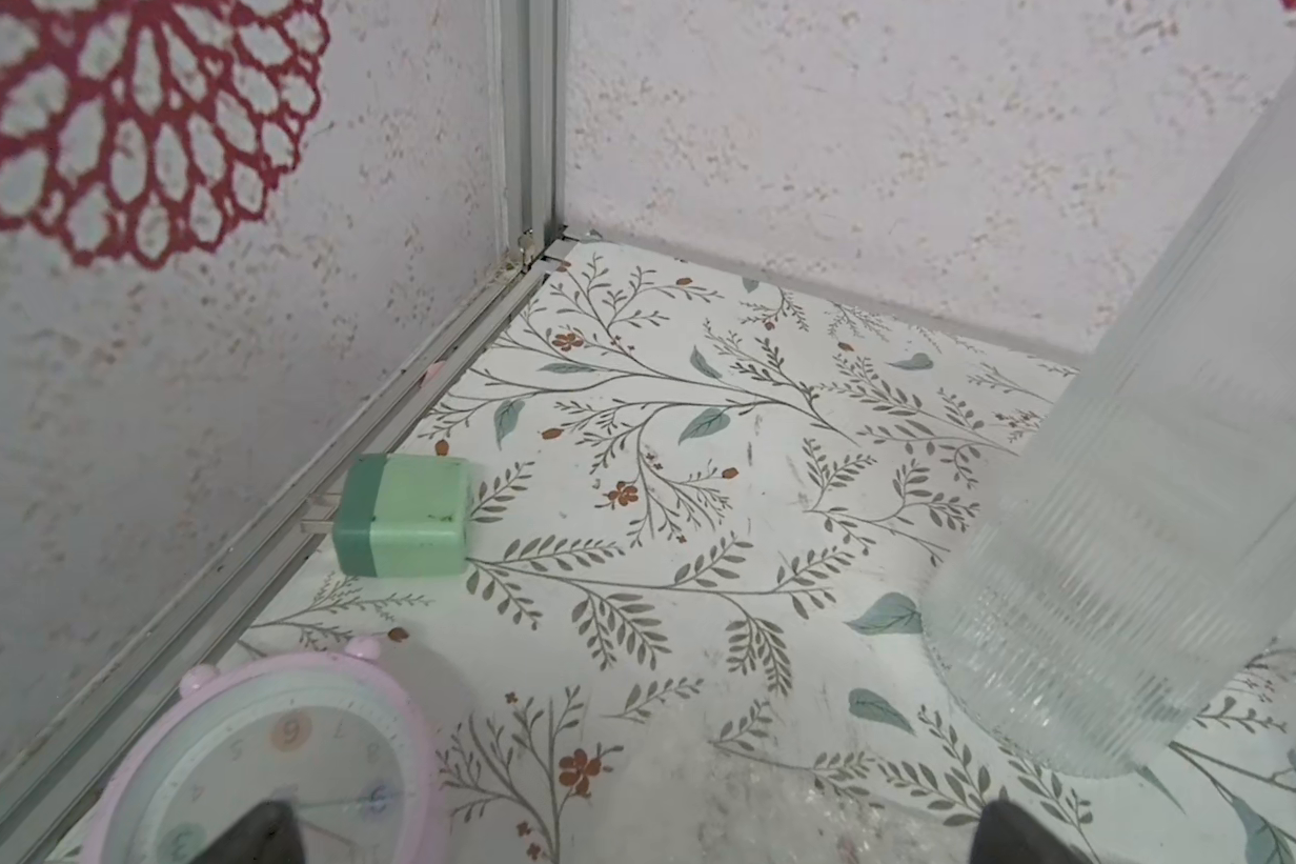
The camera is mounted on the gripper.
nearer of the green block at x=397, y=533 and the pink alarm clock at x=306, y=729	pink alarm clock
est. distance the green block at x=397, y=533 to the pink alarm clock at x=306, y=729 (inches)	2.6
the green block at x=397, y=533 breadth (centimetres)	4.4
